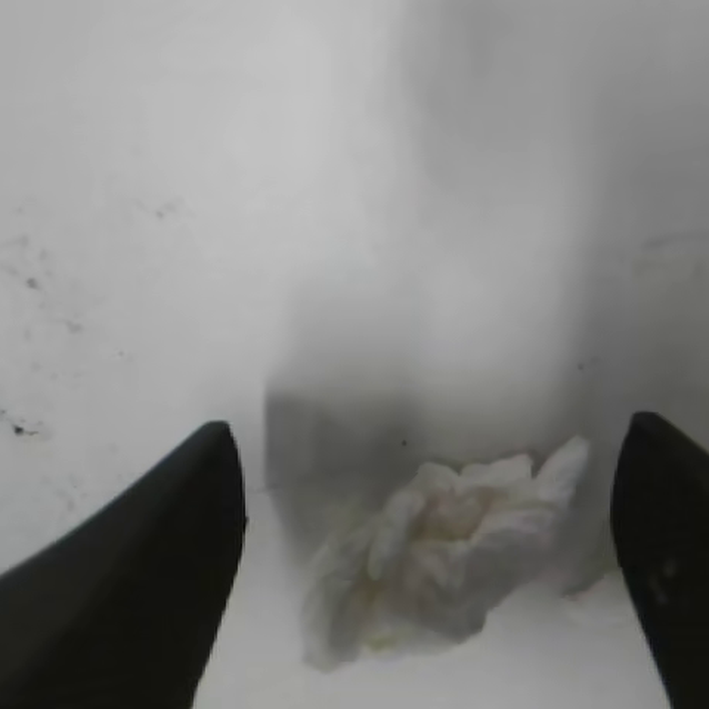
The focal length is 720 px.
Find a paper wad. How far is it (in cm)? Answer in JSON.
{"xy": [442, 554], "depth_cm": 12.7}
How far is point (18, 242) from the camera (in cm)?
11.7
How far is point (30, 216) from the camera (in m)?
0.116
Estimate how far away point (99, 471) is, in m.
0.130
